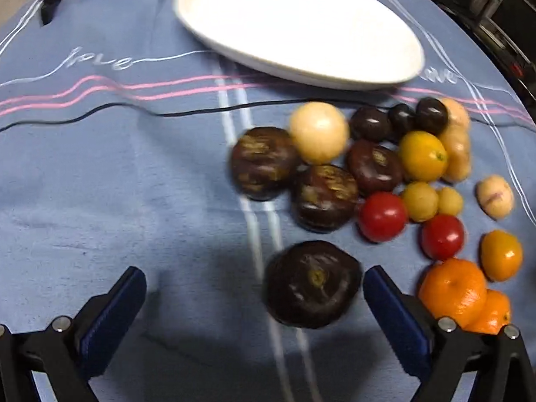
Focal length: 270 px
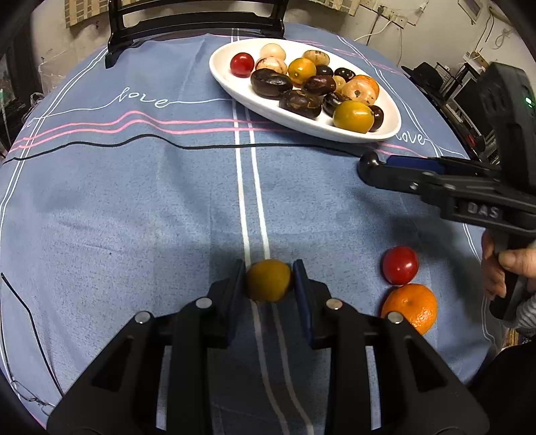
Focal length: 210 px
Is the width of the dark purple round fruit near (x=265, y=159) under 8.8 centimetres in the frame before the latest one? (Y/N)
Y

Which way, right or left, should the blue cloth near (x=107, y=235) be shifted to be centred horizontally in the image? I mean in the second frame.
right

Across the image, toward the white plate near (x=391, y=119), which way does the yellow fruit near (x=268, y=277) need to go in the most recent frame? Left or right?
right

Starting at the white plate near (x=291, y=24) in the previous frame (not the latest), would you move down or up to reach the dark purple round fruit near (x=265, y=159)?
down

